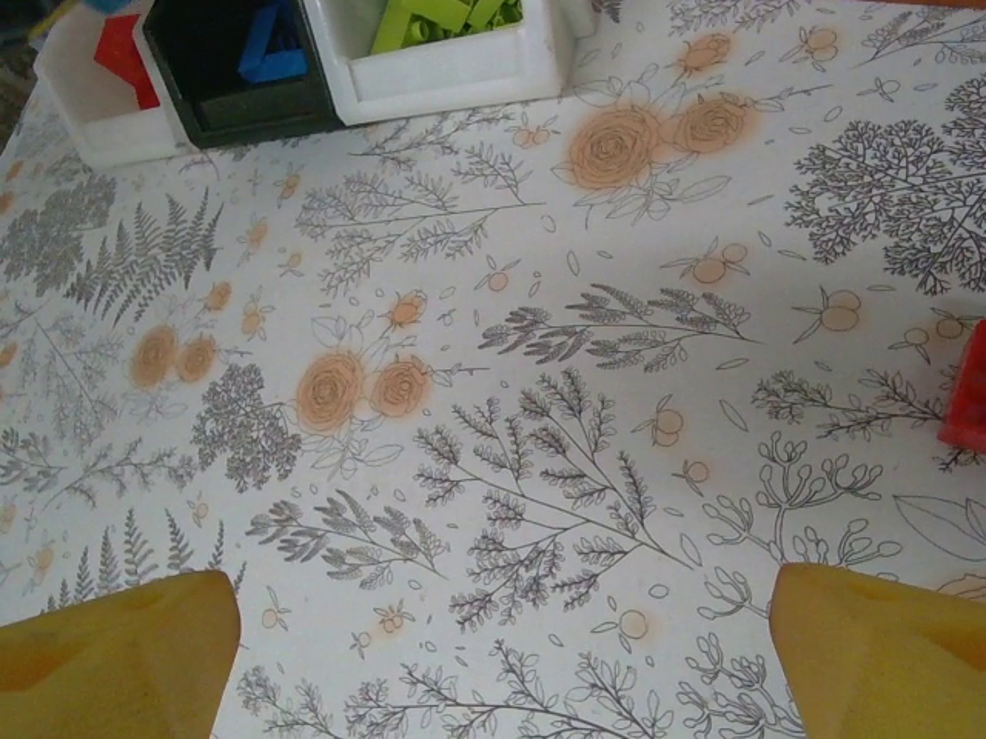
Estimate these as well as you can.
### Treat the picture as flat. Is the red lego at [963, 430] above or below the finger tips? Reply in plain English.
The red lego at [963, 430] appears above the finger tips in the picture.

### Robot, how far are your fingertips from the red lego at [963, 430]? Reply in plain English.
14.1 cm.

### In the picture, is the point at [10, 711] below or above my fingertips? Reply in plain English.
In the picture, the point at [10, 711] is below the fingertips.

